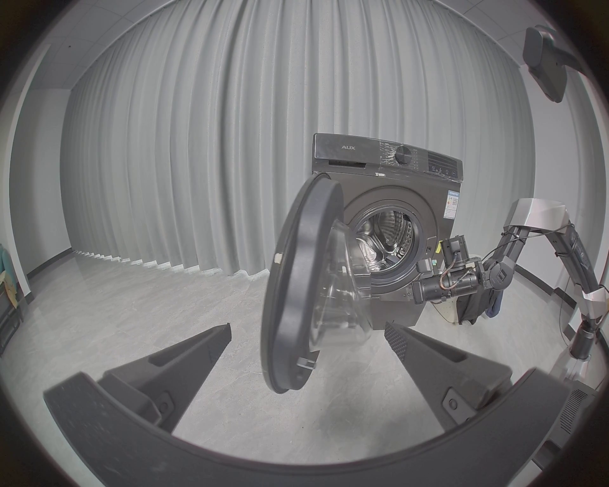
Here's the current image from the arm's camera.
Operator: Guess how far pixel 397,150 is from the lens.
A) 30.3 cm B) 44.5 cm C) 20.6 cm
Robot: B
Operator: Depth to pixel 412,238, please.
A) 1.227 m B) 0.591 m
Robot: B
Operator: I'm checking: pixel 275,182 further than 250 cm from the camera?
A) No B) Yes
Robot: A
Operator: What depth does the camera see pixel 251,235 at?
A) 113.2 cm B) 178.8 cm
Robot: A
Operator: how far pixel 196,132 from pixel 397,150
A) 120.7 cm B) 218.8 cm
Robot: A
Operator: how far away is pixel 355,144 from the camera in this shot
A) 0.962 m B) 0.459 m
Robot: B
